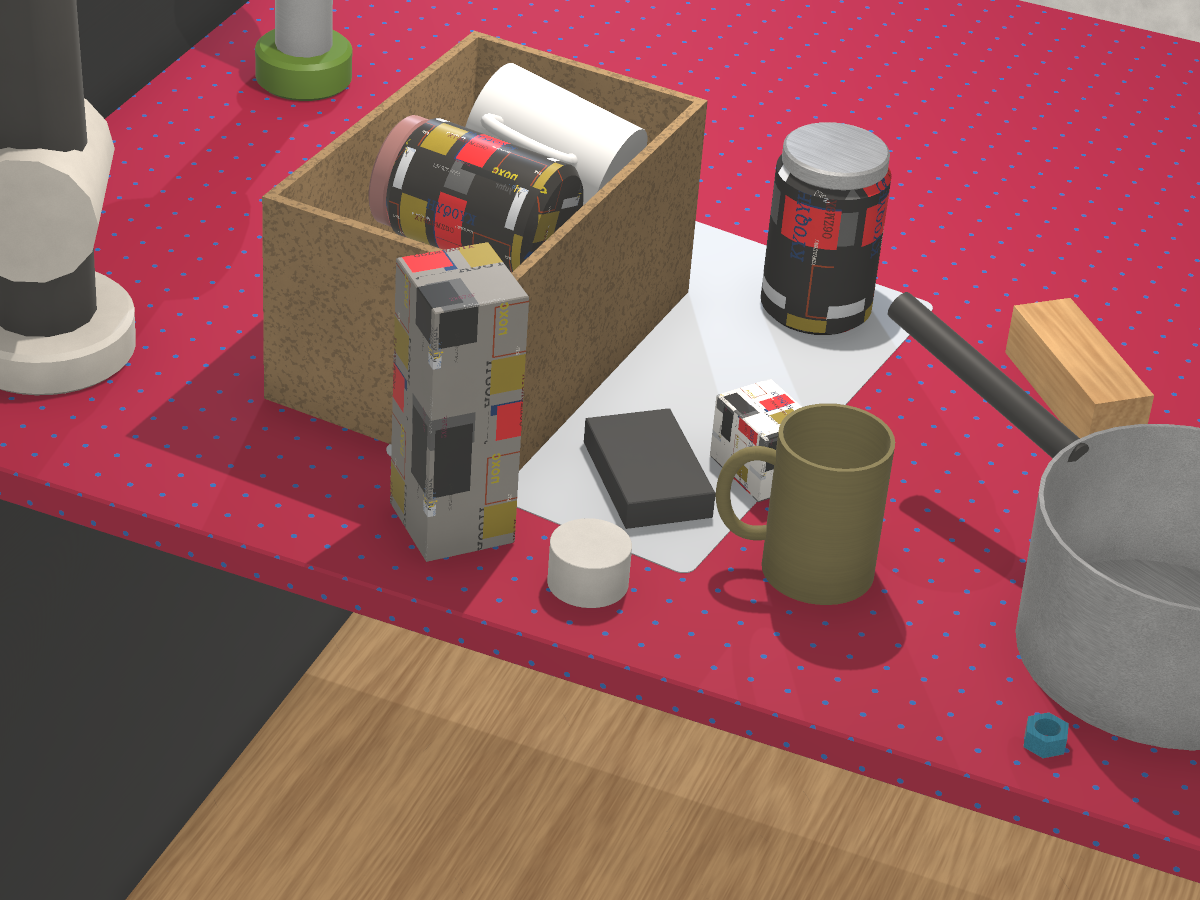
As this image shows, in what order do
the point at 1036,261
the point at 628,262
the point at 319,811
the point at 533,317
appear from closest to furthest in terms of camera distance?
1. the point at 533,317
2. the point at 628,262
3. the point at 1036,261
4. the point at 319,811

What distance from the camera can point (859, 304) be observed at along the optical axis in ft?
6.764

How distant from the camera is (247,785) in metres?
2.923

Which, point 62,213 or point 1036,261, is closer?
point 62,213

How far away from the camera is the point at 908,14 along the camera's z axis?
253.4cm

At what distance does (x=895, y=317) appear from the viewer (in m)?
1.855

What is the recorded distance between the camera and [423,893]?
2809mm

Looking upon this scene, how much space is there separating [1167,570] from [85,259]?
79.5 cm

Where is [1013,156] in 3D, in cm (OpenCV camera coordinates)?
(35.8, -25.4, 232.4)

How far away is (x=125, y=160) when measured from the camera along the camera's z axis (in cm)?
222.0

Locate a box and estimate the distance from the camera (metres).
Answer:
[648,468], 1.877 metres

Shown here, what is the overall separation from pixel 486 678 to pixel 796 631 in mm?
1346

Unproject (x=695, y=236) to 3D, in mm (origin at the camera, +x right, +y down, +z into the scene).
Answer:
(77, -173, 2179)

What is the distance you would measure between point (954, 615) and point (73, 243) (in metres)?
0.661

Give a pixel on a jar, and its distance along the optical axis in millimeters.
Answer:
(470, 189), 1878 millimeters

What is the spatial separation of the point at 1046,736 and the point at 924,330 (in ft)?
1.008

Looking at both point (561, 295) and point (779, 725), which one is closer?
point (779, 725)

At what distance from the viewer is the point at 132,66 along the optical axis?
2.293m

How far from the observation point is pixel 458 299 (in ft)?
5.610
